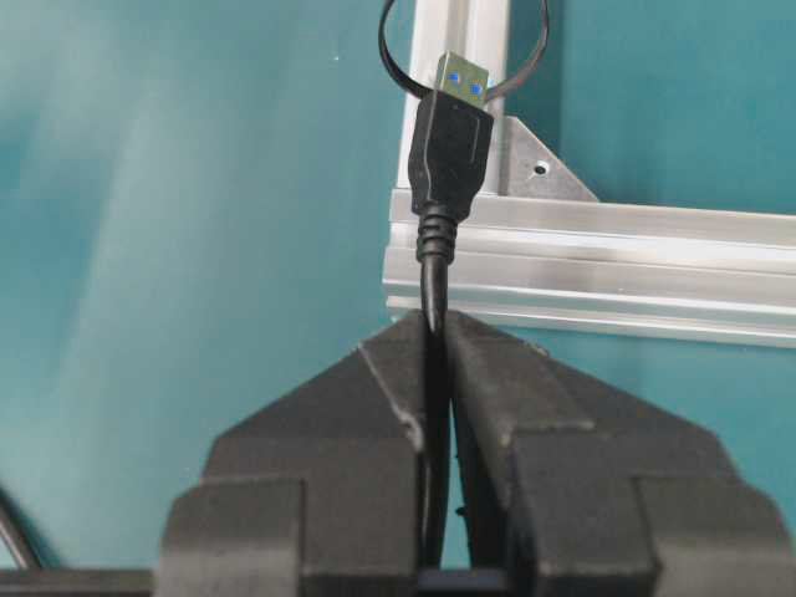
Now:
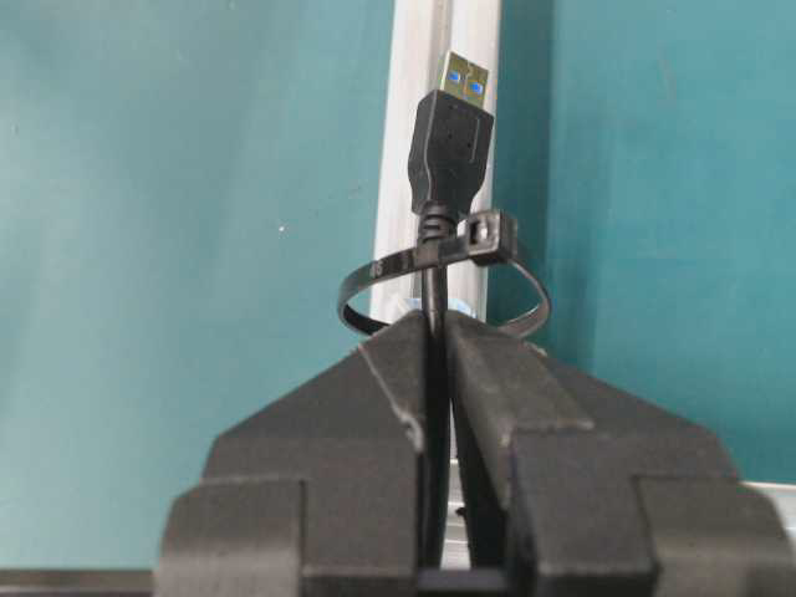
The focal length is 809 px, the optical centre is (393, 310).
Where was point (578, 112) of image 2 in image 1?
out of view
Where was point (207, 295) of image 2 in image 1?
[275, 108]
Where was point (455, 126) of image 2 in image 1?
moved
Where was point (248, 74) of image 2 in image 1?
out of view
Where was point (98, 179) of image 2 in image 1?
[188, 25]
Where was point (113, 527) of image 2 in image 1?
[194, 281]
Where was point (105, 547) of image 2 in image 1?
[187, 296]
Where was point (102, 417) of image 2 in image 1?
[187, 199]
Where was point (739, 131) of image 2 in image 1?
out of view
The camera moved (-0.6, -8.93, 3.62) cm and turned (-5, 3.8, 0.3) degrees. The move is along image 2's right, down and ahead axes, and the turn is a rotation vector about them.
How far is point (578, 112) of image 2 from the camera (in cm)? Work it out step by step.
Same point in image 1: out of view, so can't triangulate
Estimated depth ≈ 25.1 cm
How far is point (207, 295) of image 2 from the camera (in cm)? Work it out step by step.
Same point in image 1: (275, 108)
Lens distortion: small
With the camera's turn undone = (275, 108) rotated by (5, -3.8, -0.3) degrees = (214, 29)
Shift in y = 29 - 295 = -266 px
Pixels from centre = 29 - 310 = -281 px
Depth = (focal length * move down - pixels from centre * move ahead) / shift = (809 * (-8.93) - (-281) * 3.62) / (-266) = (-7224.37 - (-1017.22)) / (-266) = -6207.15 / (-266) = 23.3 cm
